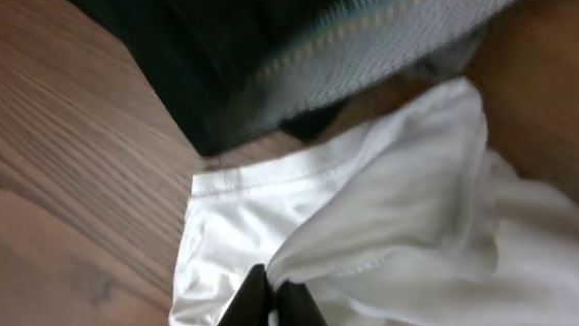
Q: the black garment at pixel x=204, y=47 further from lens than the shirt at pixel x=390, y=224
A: no
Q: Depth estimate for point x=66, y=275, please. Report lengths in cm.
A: 25.7 centimeters
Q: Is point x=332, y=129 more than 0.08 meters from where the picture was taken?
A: yes
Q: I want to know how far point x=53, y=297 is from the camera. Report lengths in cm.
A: 26.9 centimeters
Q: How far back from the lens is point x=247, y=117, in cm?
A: 9.9 centimeters
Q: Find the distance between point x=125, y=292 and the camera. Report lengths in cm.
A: 24.6 centimeters
